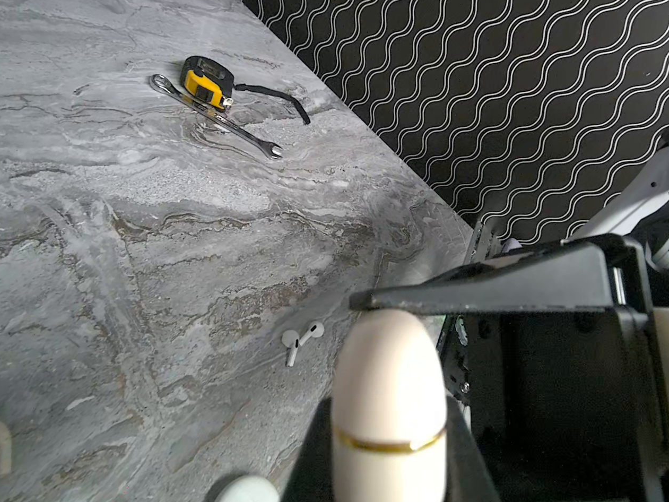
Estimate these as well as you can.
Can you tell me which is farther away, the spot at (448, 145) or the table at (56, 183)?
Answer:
the spot at (448, 145)
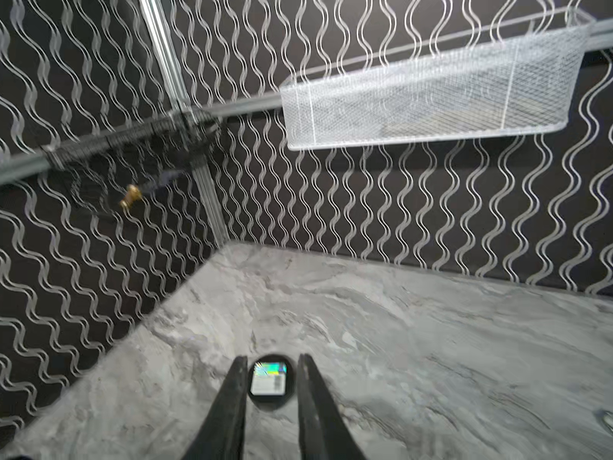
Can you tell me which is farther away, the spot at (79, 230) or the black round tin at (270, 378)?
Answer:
the spot at (79, 230)
